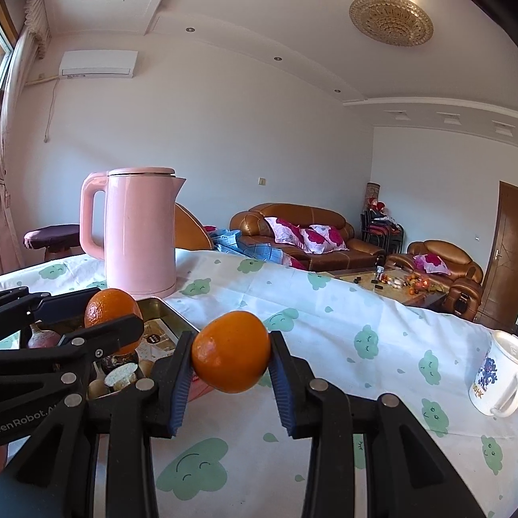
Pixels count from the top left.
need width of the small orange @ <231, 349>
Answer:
3.5 cm
